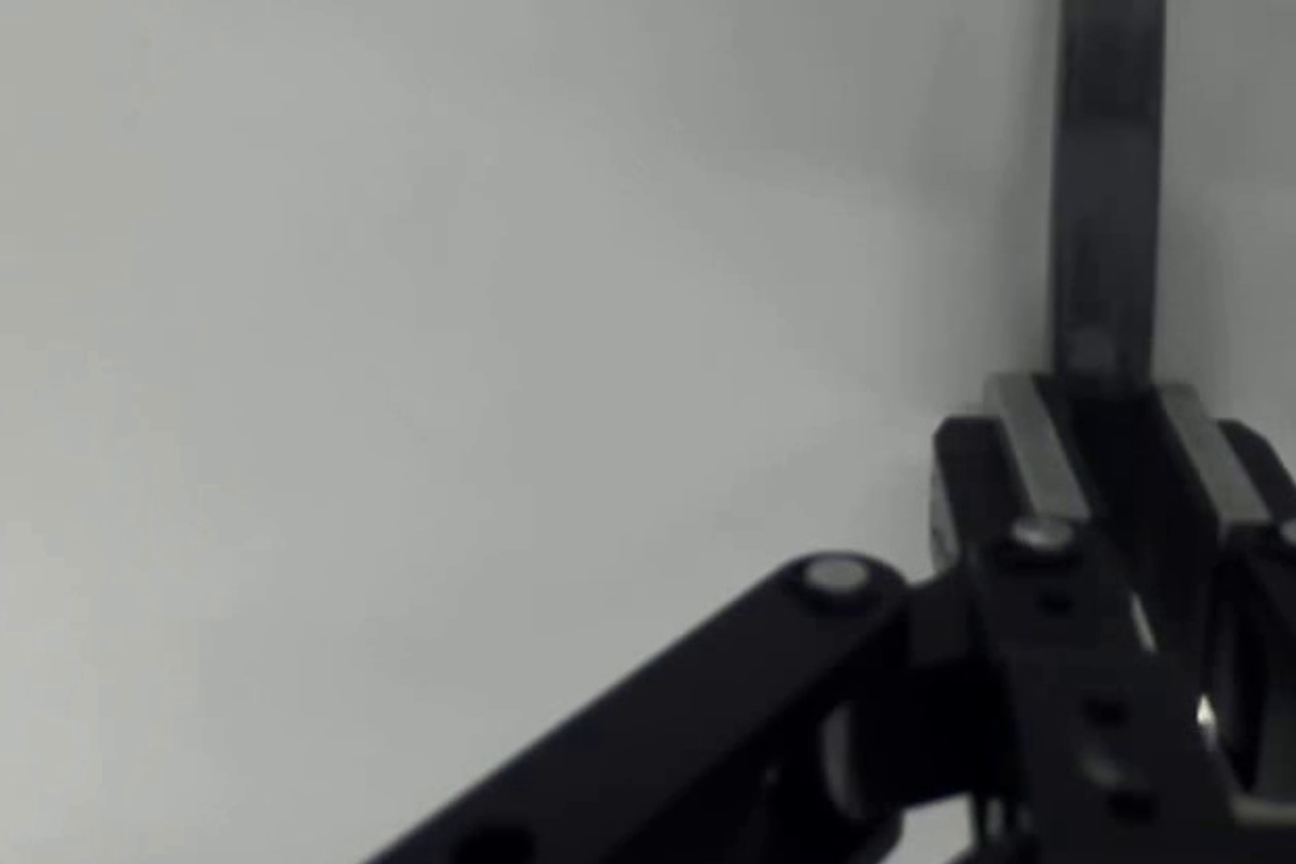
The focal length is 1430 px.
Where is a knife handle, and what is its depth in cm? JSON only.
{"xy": [1111, 136], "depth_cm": 15.7}
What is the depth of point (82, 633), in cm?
18.4
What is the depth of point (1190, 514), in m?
0.14
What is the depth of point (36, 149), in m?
0.17
